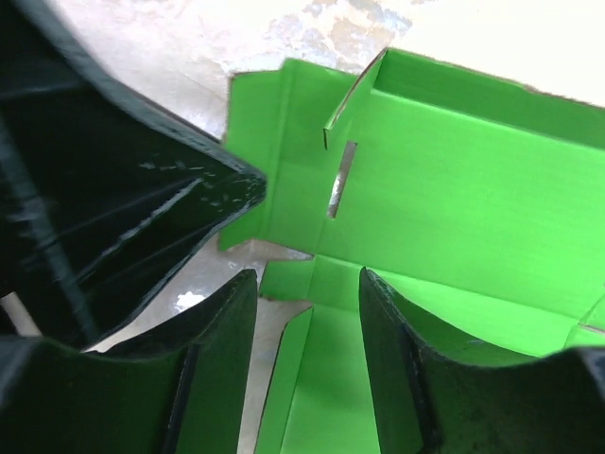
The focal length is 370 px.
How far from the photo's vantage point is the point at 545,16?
0.573 ft

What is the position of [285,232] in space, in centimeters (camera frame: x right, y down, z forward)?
(-1.1, 0.0, 17.0)

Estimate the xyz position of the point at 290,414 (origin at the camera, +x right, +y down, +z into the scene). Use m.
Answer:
(-0.009, 0.087, 0.177)

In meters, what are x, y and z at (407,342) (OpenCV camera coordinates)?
(0.021, 0.023, 0.078)

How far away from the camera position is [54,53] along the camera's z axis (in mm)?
59

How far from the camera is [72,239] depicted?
83 mm

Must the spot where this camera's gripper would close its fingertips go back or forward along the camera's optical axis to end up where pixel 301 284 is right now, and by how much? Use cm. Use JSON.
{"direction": "forward", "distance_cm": 2.5}

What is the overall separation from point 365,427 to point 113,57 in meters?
0.213

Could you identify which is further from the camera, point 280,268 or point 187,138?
point 280,268

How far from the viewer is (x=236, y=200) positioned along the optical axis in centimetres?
13.2

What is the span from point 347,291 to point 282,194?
55 mm

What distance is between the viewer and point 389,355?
0.299 feet

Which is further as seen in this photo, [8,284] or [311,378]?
[311,378]

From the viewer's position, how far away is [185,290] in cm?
17.8

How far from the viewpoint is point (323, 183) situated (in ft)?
0.528

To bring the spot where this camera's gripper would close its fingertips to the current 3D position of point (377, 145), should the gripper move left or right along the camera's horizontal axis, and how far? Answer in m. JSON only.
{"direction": "right", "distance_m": 0.030}

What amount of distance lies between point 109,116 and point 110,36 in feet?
0.440

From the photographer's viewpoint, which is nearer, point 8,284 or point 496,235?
point 8,284

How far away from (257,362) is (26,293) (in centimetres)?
12.2

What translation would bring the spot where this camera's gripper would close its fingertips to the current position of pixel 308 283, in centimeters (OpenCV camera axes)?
(0.1, 0.6, 2.5)

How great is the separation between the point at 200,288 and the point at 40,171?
11.3cm

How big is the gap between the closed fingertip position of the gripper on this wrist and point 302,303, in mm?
31

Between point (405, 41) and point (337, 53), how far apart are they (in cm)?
3.3

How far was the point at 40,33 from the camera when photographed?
5.6 cm

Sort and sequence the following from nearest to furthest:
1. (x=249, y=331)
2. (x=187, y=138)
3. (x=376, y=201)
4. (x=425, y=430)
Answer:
1. (x=425, y=430)
2. (x=187, y=138)
3. (x=249, y=331)
4. (x=376, y=201)

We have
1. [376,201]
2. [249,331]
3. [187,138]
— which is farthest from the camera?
[376,201]

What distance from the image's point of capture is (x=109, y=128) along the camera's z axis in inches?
3.05
